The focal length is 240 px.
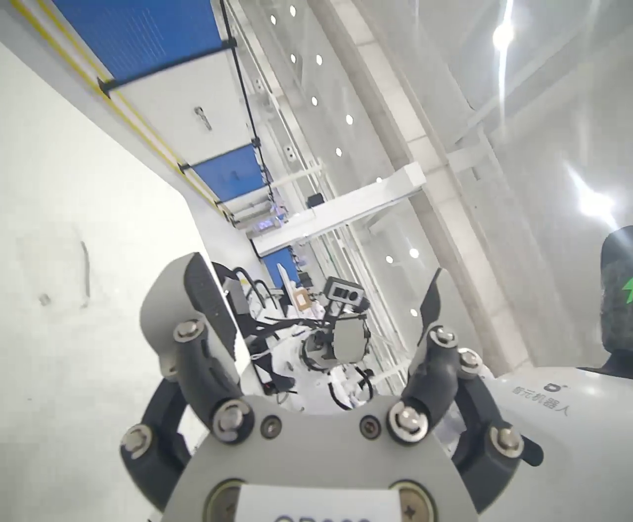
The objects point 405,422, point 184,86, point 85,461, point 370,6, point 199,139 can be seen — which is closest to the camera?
point 405,422

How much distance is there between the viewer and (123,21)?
139.4cm

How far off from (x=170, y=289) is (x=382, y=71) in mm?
7018

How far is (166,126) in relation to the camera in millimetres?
2354

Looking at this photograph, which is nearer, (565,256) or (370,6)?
(565,256)

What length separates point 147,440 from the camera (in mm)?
72

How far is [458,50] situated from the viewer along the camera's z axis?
388.9cm

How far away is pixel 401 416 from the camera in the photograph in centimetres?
6.8

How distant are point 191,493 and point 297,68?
355.44 inches

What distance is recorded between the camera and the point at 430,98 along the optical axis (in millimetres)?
5097

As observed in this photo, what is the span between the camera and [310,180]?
23.577 feet

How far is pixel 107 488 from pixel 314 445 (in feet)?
0.971

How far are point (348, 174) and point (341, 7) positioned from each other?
4.018m

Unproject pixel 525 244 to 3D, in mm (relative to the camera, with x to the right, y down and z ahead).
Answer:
(4004, -350, 4504)

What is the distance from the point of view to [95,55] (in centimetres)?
148.7

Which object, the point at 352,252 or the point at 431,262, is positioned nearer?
the point at 431,262

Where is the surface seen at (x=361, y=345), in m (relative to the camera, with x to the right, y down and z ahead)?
(0.048, 0.104, 0.295)

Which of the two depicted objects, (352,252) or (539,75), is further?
(352,252)

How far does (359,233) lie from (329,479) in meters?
7.596

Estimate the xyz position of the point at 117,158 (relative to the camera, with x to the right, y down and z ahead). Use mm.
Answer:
(-427, -215, 465)

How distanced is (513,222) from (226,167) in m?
5.424

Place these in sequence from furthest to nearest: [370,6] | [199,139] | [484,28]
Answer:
[370,6] → [484,28] → [199,139]

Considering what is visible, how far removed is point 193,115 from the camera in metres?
2.383
